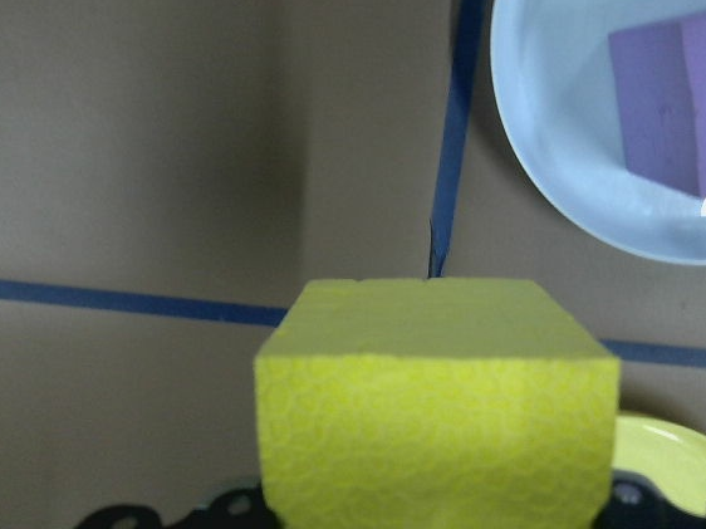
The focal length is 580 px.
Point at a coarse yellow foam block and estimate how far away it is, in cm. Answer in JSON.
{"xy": [446, 402], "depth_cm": 10.7}
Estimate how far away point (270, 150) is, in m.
0.26
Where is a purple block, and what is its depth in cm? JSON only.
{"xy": [695, 76], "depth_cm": 19.2}
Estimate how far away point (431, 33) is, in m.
0.25
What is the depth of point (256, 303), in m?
0.28
